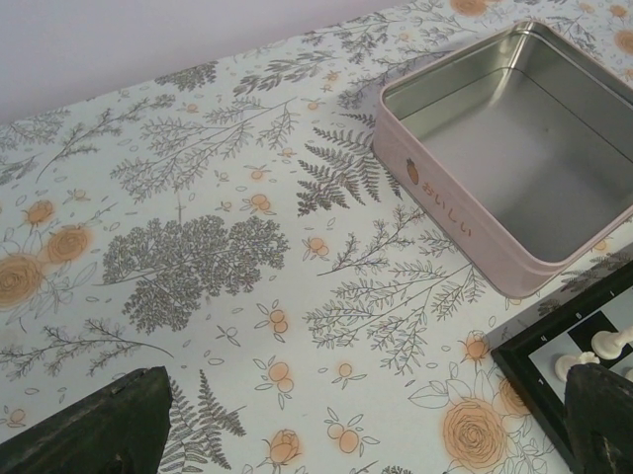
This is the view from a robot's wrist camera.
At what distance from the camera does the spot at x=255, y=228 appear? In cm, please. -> 32.9 centimetres.
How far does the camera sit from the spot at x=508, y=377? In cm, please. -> 26.4 centimetres.
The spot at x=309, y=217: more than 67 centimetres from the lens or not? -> No.
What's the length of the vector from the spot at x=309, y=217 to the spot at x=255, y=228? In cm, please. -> 4.1 centimetres.
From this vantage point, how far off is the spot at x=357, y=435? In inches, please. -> 10.1 inches.
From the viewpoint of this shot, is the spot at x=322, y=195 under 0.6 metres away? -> Yes.
